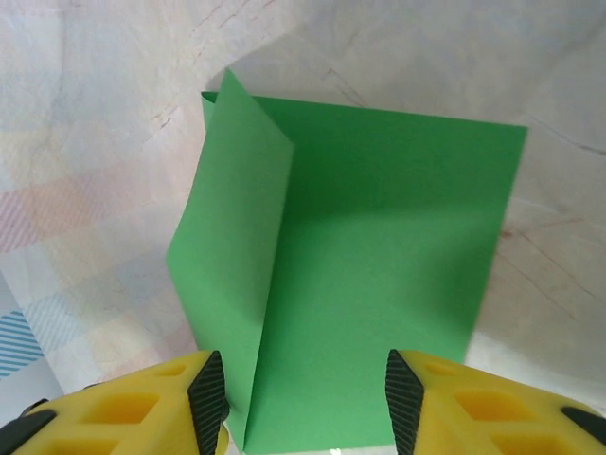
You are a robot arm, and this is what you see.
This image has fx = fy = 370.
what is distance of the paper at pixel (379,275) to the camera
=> 0.107 m
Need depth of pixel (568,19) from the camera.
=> 0.065 m
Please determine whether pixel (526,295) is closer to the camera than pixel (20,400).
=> Yes
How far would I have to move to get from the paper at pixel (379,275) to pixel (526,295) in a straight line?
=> 0.037 m
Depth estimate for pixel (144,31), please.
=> 0.136 m
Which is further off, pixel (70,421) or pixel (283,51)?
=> Pixel (283,51)
